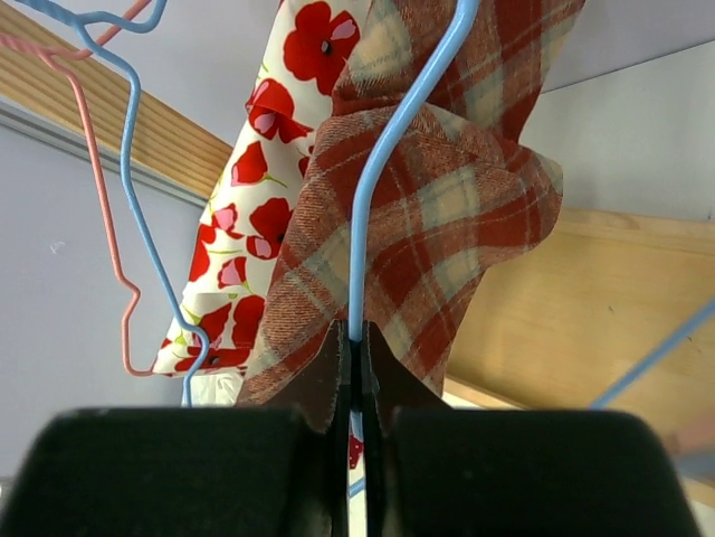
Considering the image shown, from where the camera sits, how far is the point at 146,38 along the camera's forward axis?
1.788 feet

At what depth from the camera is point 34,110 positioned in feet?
0.875

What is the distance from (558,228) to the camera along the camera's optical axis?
514 millimetres

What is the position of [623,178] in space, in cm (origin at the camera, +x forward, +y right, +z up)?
(49.6, 30.0, 10.8)

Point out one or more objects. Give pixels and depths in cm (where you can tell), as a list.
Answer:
- plaid skirt [447,213]
- light-blue hanger [363,201]
- poppy-print skirt [251,203]: 32.8 cm
- pink hanger [106,203]

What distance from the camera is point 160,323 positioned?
3.039ft

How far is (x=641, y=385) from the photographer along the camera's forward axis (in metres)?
0.433

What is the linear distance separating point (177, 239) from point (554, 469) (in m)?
1.038

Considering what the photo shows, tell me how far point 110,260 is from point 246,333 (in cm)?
62.8

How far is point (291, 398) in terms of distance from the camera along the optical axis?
82 mm

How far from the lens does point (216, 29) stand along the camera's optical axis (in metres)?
0.519

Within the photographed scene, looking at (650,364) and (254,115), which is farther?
(650,364)

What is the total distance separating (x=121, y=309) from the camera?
2.833ft

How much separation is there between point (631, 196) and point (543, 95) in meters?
0.188

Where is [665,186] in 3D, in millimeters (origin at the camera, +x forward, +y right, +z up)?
(469, 329, 94)

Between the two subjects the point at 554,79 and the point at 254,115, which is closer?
the point at 254,115

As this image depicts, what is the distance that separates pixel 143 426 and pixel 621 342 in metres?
0.514

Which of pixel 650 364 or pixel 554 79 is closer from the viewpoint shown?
pixel 650 364
